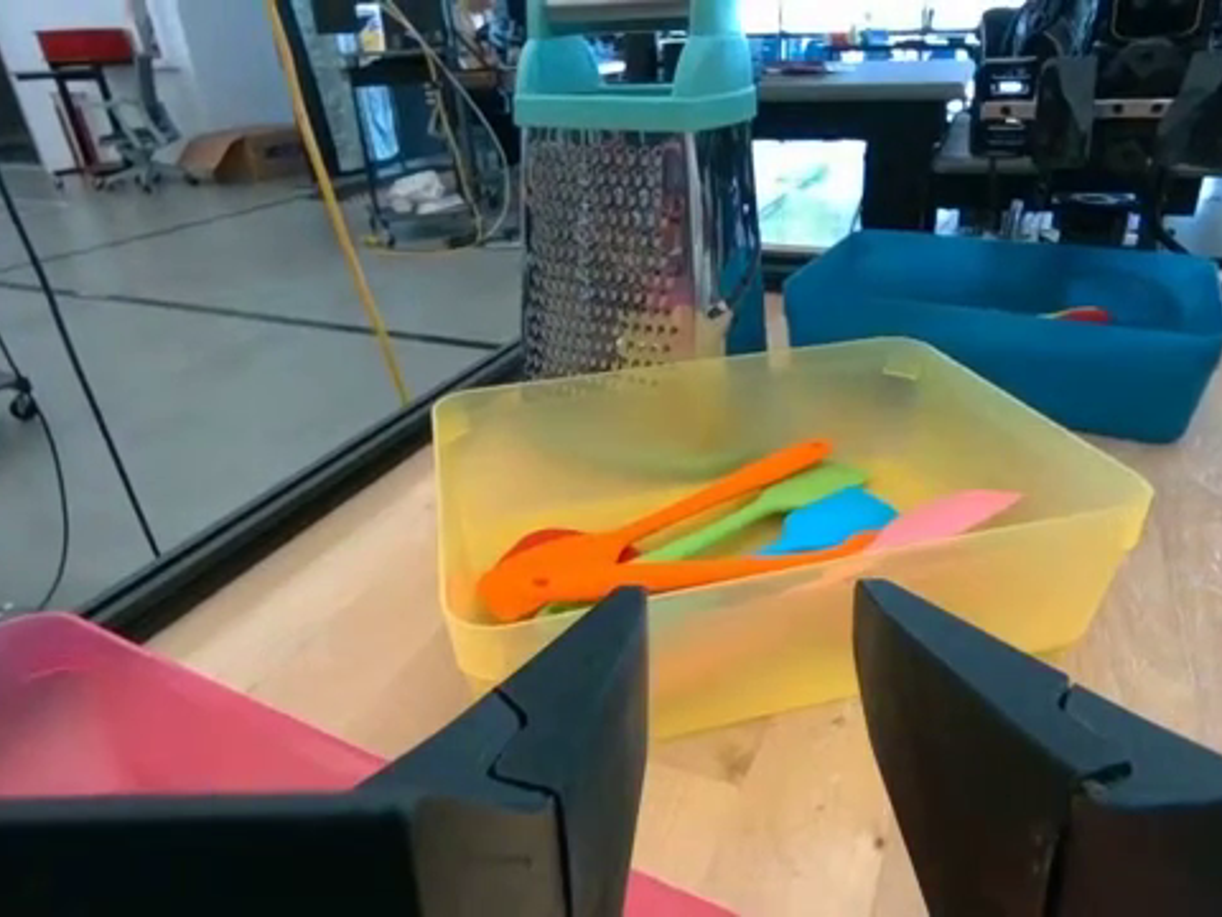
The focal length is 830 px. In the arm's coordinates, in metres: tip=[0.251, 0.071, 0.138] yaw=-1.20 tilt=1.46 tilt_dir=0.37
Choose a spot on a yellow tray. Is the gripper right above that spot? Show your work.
Yellow tray: pixel (966, 587)
Going straight down, the gripper lands: below the image
Error right in the image ≈ 0.091 m
Error up in the image ≈ 0.146 m
Image right, in the arm's axes = (cos(yaw), sin(yaw)) = (cos(-1.20), sin(-1.20)) = (0.362, -0.932)
Image up, in the arm's axes = (-sin(yaw), cos(yaw)) = (0.932, 0.362)
Move = error right × image right + error up × image up = 0.091 × (0.362, -0.932) + 0.146 × (0.932, 0.362) = (0.169, -0.032) m
New position = tip + move = (0.251, 0.071) + (0.169, -0.032) = (0.420, 0.039) m
Distance to move = √(0.169² + (-0.032)²) = 0.172 m
Lined up (within 0.02 m)? 0.172 ≥ 0.02, so no
